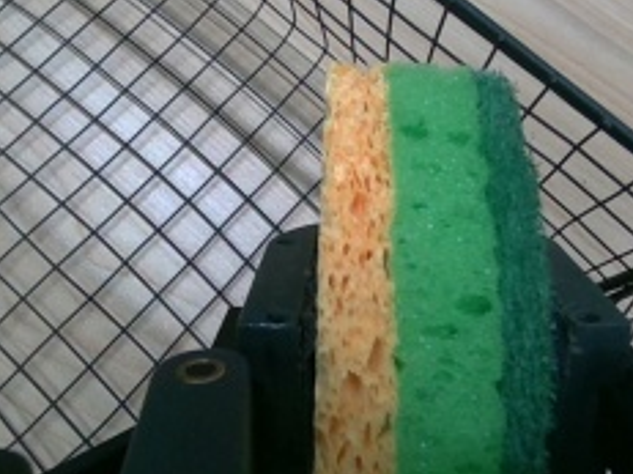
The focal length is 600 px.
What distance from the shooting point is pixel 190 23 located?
0.20 meters

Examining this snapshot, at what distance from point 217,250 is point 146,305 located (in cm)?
2.5

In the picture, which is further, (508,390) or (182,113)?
(182,113)

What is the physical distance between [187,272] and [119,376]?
0.03 m

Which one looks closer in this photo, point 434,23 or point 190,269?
point 190,269

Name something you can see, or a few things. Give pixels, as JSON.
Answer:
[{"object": "yellow-and-green sponge", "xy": [434, 305]}]

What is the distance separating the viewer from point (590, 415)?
0.07 meters

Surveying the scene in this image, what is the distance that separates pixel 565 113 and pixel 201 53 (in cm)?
12.0

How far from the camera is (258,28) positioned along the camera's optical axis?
19.6cm

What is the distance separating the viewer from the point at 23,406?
16.2 cm

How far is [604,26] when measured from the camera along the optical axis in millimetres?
200

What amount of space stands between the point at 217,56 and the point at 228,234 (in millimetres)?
60

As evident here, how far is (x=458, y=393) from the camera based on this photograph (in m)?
0.06

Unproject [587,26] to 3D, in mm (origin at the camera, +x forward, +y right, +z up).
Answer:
(200, 94, 73)

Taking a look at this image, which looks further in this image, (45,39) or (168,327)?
(45,39)

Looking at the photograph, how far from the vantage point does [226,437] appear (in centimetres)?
6.1

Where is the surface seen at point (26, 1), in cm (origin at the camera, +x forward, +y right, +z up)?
(19.9, -9.4, 7.6)

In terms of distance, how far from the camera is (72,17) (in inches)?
7.75
